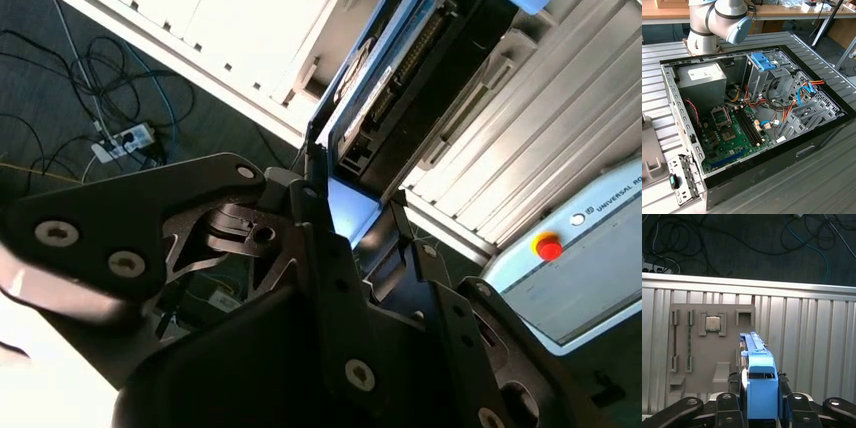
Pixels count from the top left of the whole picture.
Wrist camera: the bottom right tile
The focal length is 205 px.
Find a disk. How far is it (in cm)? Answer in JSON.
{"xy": [761, 388], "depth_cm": 13.4}
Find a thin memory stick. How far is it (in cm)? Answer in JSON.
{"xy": [689, 341], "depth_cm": 48.2}
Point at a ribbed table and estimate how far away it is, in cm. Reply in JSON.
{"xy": [837, 336], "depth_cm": 51.4}
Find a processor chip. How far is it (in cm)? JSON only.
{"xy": [712, 323], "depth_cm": 48.1}
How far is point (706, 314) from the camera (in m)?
0.485
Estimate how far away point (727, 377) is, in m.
0.372
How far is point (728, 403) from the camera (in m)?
0.106
